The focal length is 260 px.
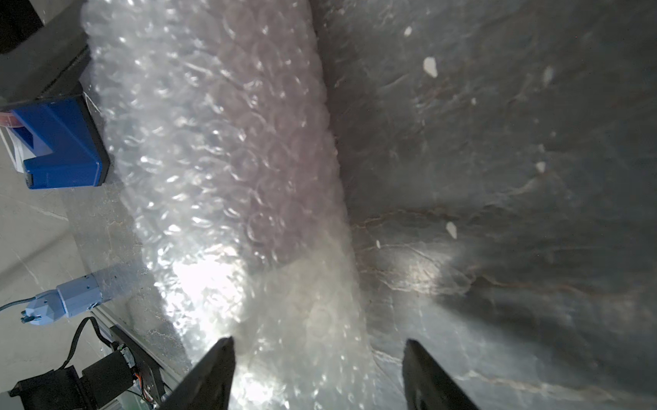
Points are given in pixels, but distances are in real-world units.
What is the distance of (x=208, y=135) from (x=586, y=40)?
0.113 m

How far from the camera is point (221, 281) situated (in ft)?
0.317

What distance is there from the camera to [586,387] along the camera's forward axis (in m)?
0.090

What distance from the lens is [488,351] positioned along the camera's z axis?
4.17 inches

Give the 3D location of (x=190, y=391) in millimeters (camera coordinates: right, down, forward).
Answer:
(-36, 45, 66)

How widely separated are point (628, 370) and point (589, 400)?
1.7 centimetres

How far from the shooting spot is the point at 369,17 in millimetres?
101

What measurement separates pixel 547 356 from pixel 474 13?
11.3 cm

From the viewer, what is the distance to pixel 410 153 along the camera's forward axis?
0.105 meters

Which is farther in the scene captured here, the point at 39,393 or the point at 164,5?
the point at 39,393

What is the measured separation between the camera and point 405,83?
0.327ft

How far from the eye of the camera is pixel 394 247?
0.389 feet

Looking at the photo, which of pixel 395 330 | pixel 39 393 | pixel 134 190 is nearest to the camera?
pixel 134 190

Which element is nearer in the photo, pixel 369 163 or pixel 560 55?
pixel 560 55

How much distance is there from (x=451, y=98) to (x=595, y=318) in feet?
0.267

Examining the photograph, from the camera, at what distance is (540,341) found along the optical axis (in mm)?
95

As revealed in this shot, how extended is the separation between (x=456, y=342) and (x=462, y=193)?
0.062 m

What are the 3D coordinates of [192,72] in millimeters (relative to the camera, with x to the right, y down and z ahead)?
(-43, -40, 82)

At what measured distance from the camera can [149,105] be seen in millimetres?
86

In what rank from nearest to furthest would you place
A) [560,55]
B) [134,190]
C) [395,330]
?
[560,55]
[134,190]
[395,330]

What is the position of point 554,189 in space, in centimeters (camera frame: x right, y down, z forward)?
(7.1, -0.5, 8.3)

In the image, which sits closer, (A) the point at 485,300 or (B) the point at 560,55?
(B) the point at 560,55

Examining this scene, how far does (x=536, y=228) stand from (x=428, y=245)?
36 mm
